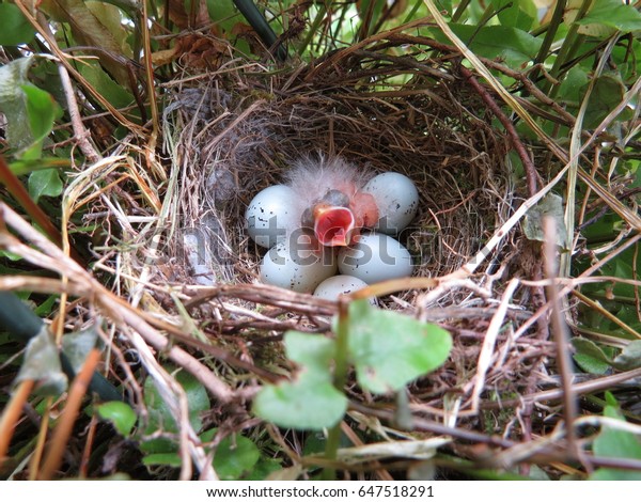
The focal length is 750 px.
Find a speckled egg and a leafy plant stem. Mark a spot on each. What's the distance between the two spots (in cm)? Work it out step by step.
Speckled egg: at (297, 265), depth ≈ 20.4 cm
Leafy plant stem: at (338, 381), depth ≈ 11.9 cm
Difference in the image plane ≈ 1.9 cm
Depth difference = 20.4 - 11.9 = 8.5 cm
Straight-line distance = sqrt(difference in the image plane^2 + depth difference^2) = sqrt(1.9^2 + 8.5^2) = 8.7 cm
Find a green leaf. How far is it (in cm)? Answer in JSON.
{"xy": [393, 347], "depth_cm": 12.1}
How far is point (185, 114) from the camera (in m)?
0.200
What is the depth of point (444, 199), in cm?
21.2
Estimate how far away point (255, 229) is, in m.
0.212
